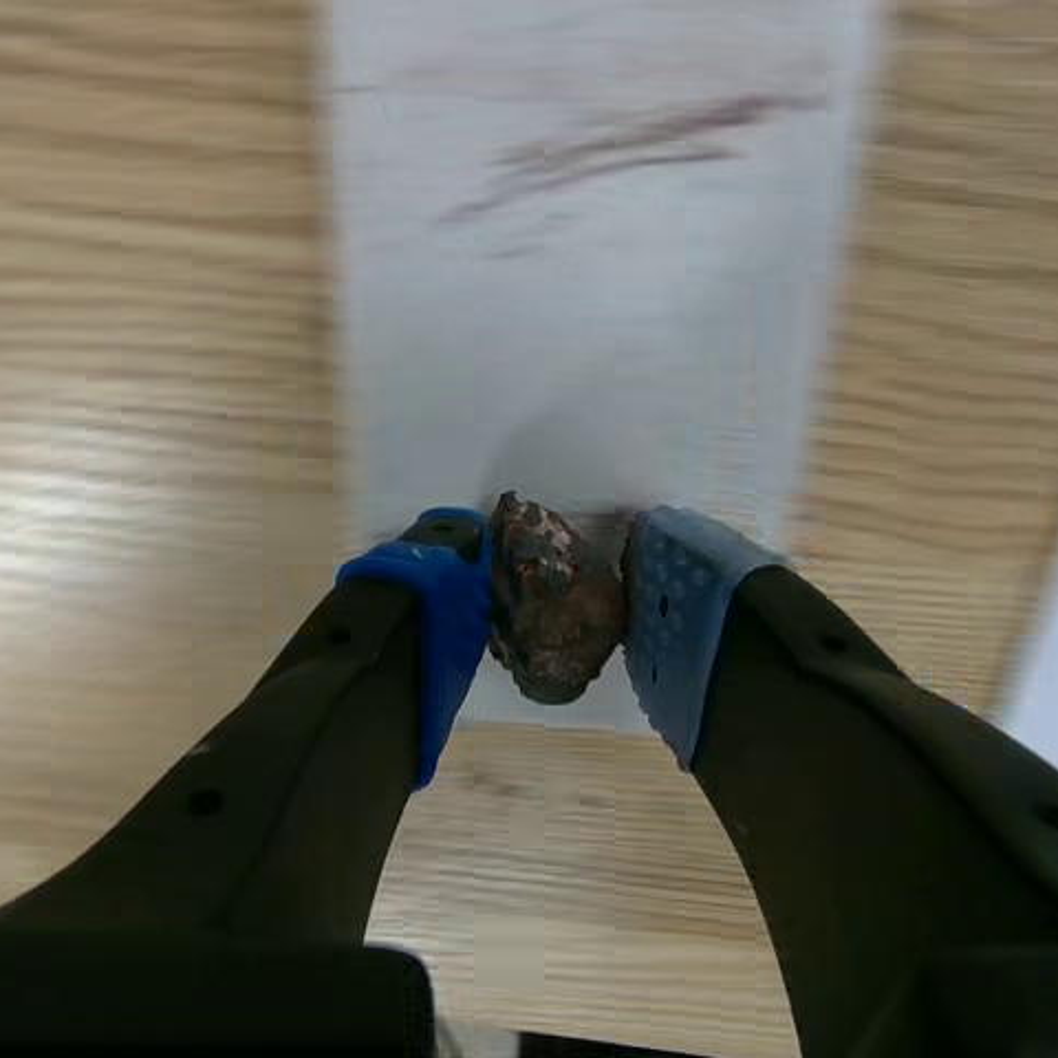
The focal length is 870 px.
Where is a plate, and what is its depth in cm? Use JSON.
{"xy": [596, 331], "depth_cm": 11.3}
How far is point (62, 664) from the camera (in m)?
0.155
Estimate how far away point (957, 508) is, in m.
0.122
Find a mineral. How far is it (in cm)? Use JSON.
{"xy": [547, 609], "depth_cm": 13.1}
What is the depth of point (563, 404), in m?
0.118
